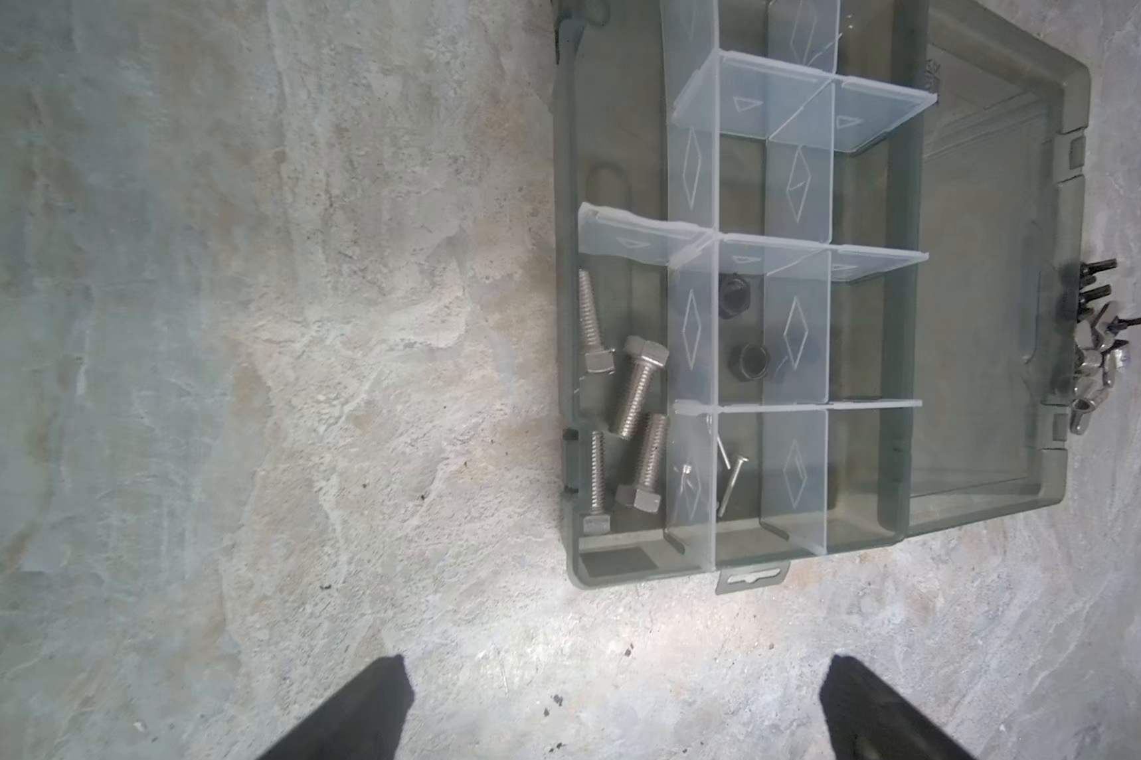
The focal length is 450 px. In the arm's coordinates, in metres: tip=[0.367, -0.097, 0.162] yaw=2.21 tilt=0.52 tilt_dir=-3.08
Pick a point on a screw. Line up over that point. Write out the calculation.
Screw: at (648, 355)
Spot straight below the gripper: (531, 510)
Error right in the image ≈ 0.058 m
Error up in the image ≈ 0.076 m
Image right, in the arm's axes = (cos(yaw), sin(yaw)) = (cos(2.21), sin(2.21)) = (-0.597, 0.803)
Image up, in the arm's axes = (-sin(yaw), cos(yaw)) = (-0.803, -0.597)
Move = error right × image right + error up × image up = 0.058 × (-0.597, 0.803) + 0.076 × (-0.803, -0.597) = (-0.096, 0.001) m
Target = tip + move = (0.367, -0.097) + (-0.096, 0.001) = (0.271, -0.096) m
Distance to move = √((-0.096)² + 0.001²) = 0.096 m
Lined up before the move (within 0.02 m)? 0.096 ≥ 0.02, so no
